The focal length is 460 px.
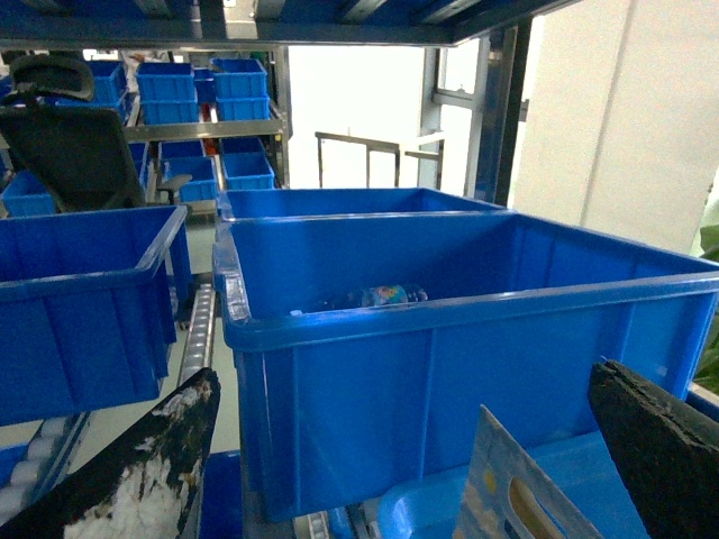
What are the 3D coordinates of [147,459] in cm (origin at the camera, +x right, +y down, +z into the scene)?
(-3.6, 2.9, 7.2)

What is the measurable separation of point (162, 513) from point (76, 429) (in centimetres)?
56.3

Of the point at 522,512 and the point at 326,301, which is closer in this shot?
the point at 522,512

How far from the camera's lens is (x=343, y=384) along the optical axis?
311 mm

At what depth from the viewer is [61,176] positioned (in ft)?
4.920

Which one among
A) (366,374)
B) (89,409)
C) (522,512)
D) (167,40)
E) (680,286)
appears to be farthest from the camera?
(167,40)

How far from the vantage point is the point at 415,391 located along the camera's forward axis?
0.336 meters

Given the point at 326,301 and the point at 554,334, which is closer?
the point at 554,334

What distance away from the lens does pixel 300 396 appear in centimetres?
30.2

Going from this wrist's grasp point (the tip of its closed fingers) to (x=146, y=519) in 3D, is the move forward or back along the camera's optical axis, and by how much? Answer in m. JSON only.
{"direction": "back", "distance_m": 0.027}

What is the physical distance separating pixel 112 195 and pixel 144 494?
1.746 meters

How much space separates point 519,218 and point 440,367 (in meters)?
0.448

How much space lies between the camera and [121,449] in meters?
0.073

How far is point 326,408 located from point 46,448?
0.362 metres

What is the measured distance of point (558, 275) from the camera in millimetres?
637

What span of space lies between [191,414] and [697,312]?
1.566ft

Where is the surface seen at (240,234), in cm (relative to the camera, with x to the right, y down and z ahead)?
(-17.3, -6.0, 59.9)

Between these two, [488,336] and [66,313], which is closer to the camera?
[488,336]

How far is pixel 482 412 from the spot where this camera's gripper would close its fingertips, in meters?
0.168

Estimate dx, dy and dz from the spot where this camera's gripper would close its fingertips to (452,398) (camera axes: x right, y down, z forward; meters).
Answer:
(0.053, 0.069, 0.252)

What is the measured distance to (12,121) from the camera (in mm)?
1352

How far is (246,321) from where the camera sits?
283 millimetres

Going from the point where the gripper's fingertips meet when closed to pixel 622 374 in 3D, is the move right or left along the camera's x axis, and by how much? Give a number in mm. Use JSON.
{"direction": "right", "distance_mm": 42}

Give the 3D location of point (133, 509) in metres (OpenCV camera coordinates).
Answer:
(-0.037, 0.035, 0.069)

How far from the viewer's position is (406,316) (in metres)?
0.307

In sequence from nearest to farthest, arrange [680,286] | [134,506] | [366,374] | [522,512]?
[134,506], [522,512], [366,374], [680,286]

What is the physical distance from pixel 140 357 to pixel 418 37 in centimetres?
71.7
